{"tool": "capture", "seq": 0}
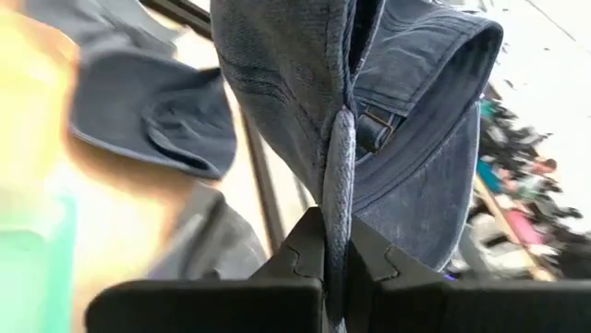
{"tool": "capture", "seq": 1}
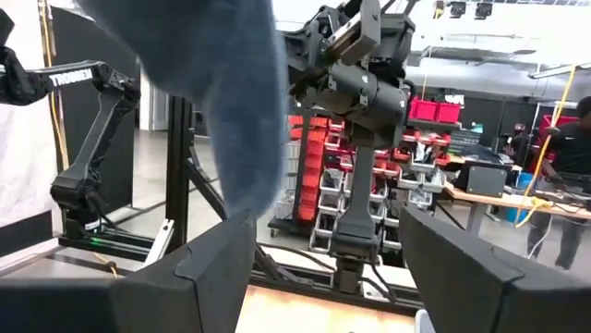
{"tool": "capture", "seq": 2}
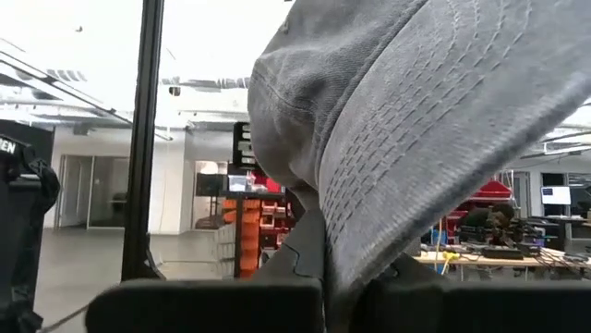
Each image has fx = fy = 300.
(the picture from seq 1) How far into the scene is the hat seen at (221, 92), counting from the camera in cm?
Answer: 15.1 centimeters from the camera.
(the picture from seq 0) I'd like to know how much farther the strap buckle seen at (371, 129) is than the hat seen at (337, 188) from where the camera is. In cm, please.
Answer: About 5.5 centimeters.
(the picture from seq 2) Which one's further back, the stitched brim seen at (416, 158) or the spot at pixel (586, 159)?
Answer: The more distant is the spot at pixel (586, 159).
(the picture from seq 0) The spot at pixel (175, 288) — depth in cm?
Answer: Roughly 3.4 centimeters from the viewpoint.
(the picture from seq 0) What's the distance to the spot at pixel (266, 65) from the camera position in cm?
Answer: Estimated at 10.3 centimeters.
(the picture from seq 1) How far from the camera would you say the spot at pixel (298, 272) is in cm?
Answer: Roughly 62.8 centimeters from the viewpoint.
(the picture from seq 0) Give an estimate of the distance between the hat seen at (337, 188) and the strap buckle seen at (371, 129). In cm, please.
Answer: The distance is about 6.4 centimeters.
